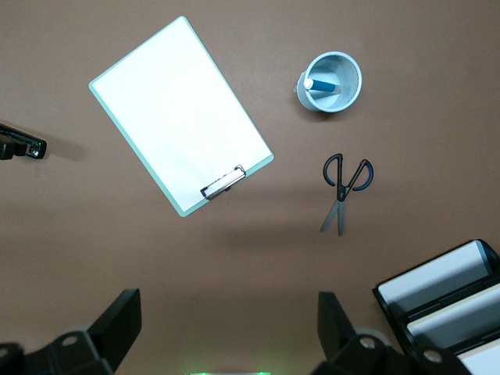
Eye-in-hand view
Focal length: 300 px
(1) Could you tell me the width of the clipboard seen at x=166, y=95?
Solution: Somewhere near 21.9 centimeters.
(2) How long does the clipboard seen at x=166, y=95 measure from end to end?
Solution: Approximately 31.2 centimeters.
